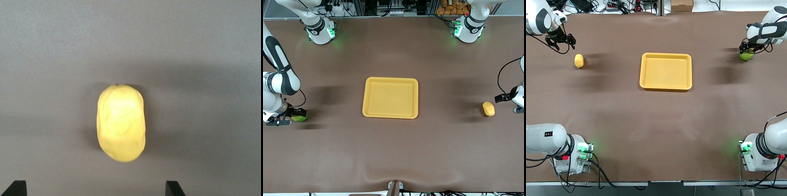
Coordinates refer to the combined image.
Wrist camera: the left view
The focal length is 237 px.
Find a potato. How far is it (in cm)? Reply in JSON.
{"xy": [122, 122], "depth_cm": 21.2}
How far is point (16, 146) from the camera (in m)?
0.301
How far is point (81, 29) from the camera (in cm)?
26.9
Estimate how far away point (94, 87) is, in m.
0.282
